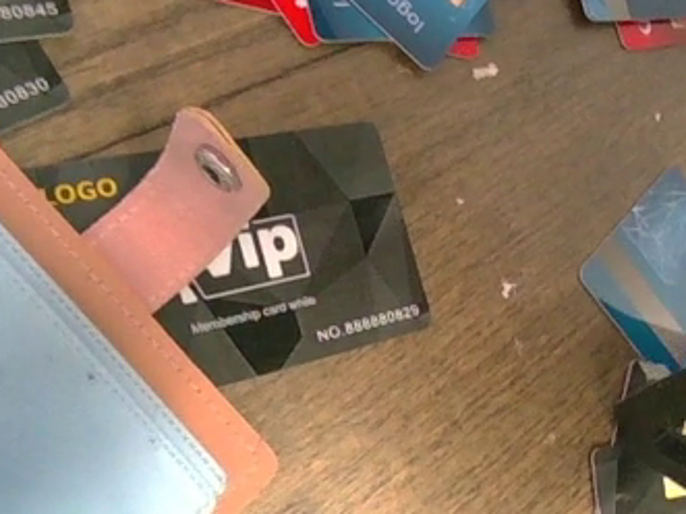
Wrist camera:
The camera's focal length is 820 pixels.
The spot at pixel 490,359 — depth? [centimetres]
Approximately 20.4 cm.

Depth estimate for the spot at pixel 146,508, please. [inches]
Approximately 6.2 in.

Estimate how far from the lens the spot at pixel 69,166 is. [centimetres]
Approximately 17.6 cm.

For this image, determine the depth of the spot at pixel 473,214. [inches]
Approximately 8.3 in.

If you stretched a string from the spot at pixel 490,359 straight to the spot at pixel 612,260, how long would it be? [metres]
Approximately 0.051 m.

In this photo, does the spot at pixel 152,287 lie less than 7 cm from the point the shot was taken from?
No.

